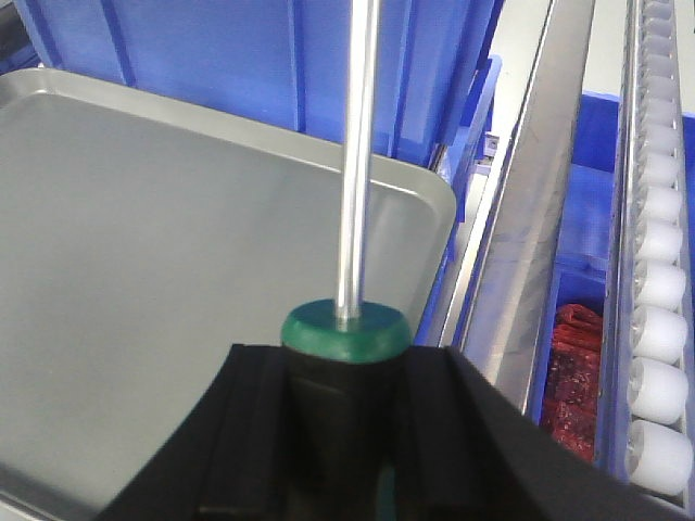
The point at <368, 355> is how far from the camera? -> approximately 0.10 meters
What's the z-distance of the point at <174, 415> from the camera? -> approximately 0.25 meters
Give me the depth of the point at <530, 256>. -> approximately 0.30 meters
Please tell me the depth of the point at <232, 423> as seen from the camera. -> approximately 0.09 meters
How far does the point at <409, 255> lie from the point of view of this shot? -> approximately 0.31 meters
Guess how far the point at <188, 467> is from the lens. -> approximately 0.08 meters
